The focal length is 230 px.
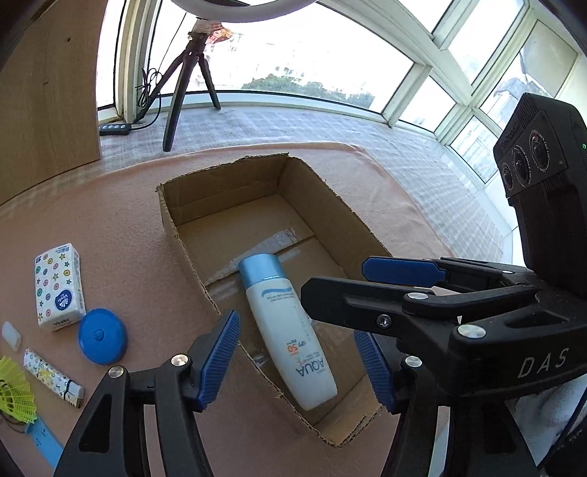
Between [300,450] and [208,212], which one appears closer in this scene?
[300,450]

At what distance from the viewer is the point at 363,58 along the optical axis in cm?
54.6

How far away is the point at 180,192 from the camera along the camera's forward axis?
0.207m

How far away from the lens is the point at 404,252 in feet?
1.145

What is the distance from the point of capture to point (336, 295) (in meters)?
0.087

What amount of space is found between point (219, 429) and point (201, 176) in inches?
9.11

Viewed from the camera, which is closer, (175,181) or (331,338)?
(175,181)

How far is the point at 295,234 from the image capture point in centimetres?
28.0

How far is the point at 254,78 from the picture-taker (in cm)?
47.0

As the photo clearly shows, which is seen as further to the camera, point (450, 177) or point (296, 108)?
point (450, 177)

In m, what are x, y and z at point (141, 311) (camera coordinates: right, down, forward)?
(-0.139, 0.064, 0.171)

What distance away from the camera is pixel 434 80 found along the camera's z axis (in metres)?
0.751

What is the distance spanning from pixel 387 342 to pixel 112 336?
0.201 m

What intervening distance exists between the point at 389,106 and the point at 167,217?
0.943m

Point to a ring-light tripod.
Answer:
(182, 84)

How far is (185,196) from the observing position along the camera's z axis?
0.705ft

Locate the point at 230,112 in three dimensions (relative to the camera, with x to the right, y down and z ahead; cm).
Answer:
(-13.5, -27.2, 43.5)

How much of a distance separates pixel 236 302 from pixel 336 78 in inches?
27.15
